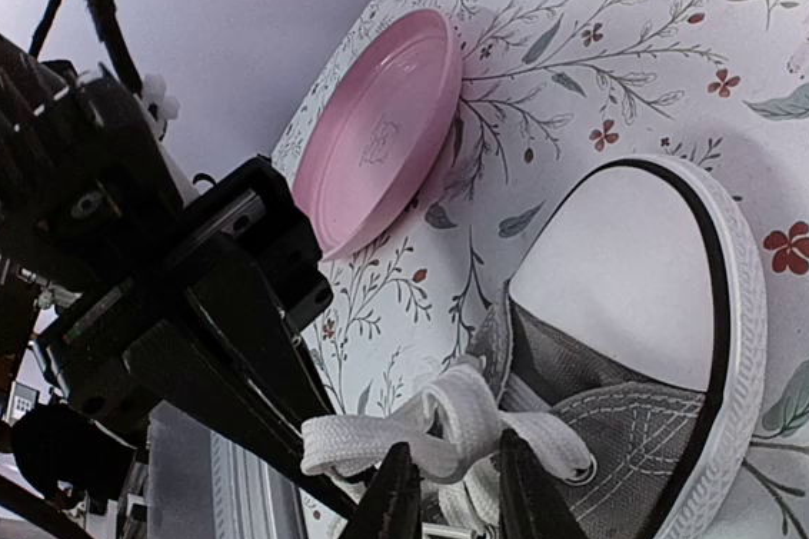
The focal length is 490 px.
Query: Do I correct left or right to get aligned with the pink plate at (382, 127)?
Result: My answer: left.
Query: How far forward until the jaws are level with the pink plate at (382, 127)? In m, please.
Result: About 0.284 m.
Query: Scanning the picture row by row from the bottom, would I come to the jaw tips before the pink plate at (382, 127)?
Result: Yes.
